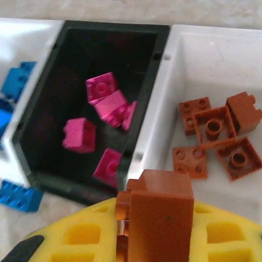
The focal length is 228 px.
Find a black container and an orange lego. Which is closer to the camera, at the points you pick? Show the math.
Black container: pixel (116, 28), depth ≈ 22.2 cm
Orange lego: pixel (159, 213), depth ≈ 6.0 cm
Comparison: 6.0 < 22.2
Closer: orange lego
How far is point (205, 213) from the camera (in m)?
0.076
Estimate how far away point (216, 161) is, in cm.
23.0
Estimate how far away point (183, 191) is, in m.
0.063
